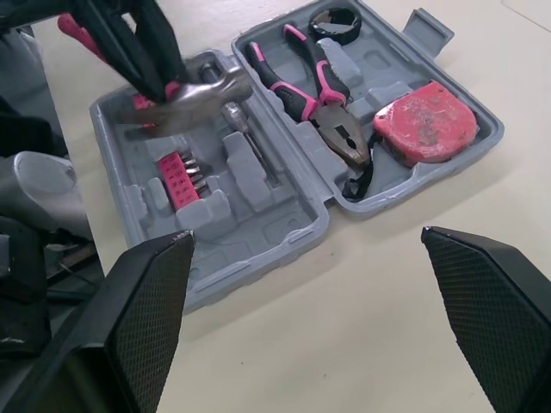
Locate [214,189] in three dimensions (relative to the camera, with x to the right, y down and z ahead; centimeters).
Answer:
(-4.4, -1.0, 23.1)

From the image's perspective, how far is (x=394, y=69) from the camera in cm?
26.7

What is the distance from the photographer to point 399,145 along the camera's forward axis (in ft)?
0.728

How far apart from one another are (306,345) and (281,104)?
6.67 inches

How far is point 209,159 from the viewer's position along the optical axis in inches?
9.75

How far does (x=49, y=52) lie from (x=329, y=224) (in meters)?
0.352

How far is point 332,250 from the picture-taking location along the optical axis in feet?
0.702

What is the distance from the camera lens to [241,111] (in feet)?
0.858

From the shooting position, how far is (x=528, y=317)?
6.1cm

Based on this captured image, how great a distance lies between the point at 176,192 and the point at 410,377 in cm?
17.7

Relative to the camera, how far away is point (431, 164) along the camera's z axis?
0.708ft

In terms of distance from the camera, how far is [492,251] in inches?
2.88

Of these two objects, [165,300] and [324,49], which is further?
[324,49]

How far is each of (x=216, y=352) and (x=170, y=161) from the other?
0.432ft

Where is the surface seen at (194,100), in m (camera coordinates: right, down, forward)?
(-0.046, -0.055, 0.180)

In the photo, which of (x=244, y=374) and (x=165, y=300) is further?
(x=244, y=374)

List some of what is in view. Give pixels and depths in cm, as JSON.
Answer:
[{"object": "pink bit holder", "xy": [180, 172], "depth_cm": 23.5}, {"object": "case", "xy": [284, 225], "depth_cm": 21.5}]

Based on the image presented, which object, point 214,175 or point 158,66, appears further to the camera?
point 214,175
